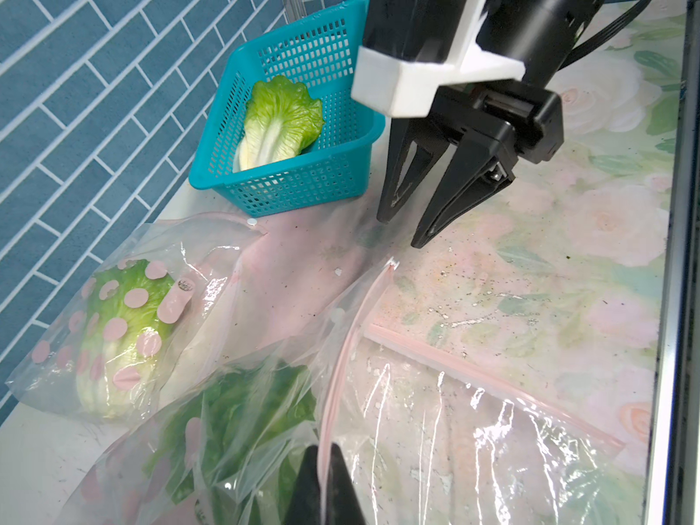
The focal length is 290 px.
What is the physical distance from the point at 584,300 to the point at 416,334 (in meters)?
0.160

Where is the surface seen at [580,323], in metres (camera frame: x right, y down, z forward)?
(0.215, 0.055, 0.296)

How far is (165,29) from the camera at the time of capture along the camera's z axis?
496mm

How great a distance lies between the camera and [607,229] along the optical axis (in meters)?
0.337

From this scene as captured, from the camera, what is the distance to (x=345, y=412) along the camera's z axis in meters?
0.292

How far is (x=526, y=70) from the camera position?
0.185 metres

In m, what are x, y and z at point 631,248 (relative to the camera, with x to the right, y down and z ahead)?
(0.278, -0.012, 0.322)

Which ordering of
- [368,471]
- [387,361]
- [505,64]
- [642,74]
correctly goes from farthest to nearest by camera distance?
[642,74]
[387,361]
[368,471]
[505,64]

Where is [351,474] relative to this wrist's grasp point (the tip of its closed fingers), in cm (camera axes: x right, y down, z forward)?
(1.0, 12.8, 17.2)

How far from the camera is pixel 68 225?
1.344 ft

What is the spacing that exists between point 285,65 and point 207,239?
34.7 centimetres

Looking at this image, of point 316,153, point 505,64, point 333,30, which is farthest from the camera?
point 333,30

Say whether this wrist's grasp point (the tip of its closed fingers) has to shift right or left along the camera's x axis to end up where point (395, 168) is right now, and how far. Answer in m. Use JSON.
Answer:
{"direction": "right", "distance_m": 0.043}

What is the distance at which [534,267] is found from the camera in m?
0.331

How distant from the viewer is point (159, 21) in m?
0.485

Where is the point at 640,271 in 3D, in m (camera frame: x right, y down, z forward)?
(0.276, 0.009, 0.309)

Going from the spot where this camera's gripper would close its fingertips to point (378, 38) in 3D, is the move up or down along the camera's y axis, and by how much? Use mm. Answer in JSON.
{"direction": "up", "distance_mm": 146}

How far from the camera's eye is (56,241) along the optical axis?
1.310 ft

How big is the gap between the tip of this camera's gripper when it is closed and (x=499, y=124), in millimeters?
189

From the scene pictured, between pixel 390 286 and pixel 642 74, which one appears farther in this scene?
pixel 642 74

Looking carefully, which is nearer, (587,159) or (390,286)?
(390,286)

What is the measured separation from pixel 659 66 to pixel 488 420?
18.94 inches

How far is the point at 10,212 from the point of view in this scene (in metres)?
0.350

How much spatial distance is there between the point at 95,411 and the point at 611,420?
0.487 m

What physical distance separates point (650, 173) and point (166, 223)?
67.0cm

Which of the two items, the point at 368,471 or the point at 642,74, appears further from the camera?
the point at 642,74

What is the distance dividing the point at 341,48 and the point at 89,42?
1.261ft
